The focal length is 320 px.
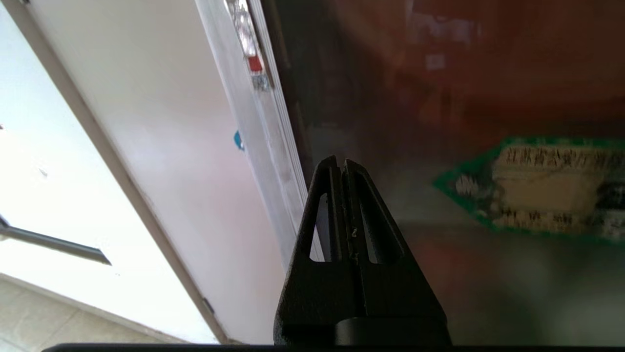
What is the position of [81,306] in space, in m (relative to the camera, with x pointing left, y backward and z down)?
(1.352, -1.827, 0.767)

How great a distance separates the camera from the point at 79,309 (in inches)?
72.35

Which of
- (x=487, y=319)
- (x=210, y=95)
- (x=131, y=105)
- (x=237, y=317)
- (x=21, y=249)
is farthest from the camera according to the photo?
(x=21, y=249)

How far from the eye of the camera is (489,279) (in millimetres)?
350

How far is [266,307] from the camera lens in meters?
1.040

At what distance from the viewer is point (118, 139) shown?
821 mm

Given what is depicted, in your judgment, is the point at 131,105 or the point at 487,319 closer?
the point at 487,319

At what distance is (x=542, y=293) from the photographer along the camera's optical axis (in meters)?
0.333

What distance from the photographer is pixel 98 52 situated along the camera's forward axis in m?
0.667

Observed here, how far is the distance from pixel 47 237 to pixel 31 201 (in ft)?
0.912

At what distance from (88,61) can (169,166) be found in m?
0.286

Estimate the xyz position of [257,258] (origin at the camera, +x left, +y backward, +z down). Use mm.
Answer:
(160, -889, 234)

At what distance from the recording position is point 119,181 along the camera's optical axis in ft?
2.934

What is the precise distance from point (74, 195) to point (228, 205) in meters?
0.631

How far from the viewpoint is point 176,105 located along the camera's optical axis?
66.9 centimetres

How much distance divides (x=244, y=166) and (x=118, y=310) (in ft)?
4.750

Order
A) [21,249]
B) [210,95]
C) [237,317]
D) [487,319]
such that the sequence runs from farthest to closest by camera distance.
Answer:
[21,249]
[237,317]
[210,95]
[487,319]

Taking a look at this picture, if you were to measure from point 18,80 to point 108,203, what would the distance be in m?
0.388

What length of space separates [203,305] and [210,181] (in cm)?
67.6

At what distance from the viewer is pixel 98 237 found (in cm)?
116.8

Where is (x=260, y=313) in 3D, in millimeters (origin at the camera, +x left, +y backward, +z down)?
(182, -1076, 469)

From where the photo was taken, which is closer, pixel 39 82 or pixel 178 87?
pixel 178 87

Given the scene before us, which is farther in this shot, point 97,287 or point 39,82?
point 97,287
